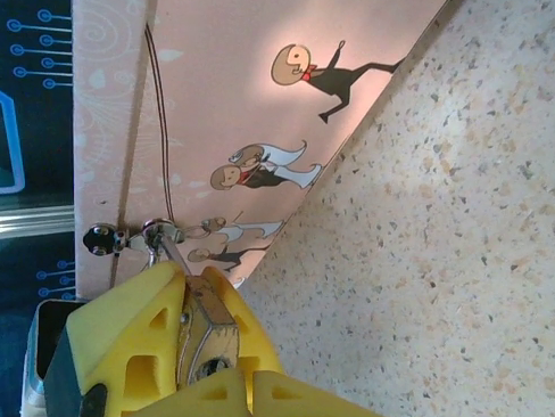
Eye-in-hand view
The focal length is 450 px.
* **farther one between the spot at x=60, y=207 and the spot at x=66, y=357:** the spot at x=60, y=207
* **dist the spot at x=127, y=411 to the spot at x=66, y=357:** 2.6 cm
* **how much farther the spot at x=353, y=235 is than the spot at x=127, y=411:** 7.8 cm
* **the spot at x=139, y=84 depth estimate:** 11.7 cm
* **which nearer the spot at x=429, y=155 or the spot at x=341, y=220:** the spot at x=429, y=155
* **range the spot at x=341, y=220 to the spot at x=429, y=155:** 5.3 cm
